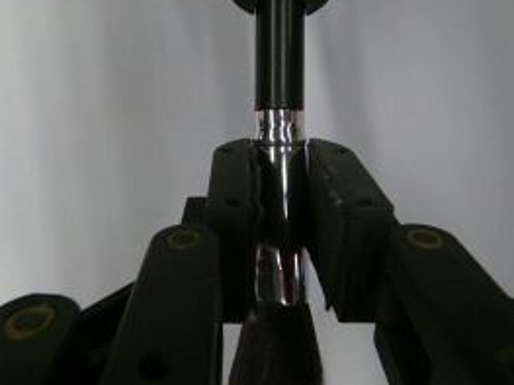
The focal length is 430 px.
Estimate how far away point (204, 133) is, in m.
0.152
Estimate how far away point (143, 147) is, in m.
0.154
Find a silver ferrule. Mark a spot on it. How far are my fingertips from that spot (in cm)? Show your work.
Where the fingertips would meet: pixel (290, 183), depth ≈ 11.2 cm
Silver ferrule: pixel (278, 135), depth ≈ 9.1 cm
Ahead = object depth − fingertip depth = 9.1 − 11.2 = -2.1 cm
Right of the fingertips ≈ -0.4 cm
Down from the fingertips ≈ -1.1 cm
Total distance = √(ahead² + right² + down²) = √((-2.1)² + (-0.4)² + (-1.1)²) = 2.4 cm
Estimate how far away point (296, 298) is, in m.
0.090
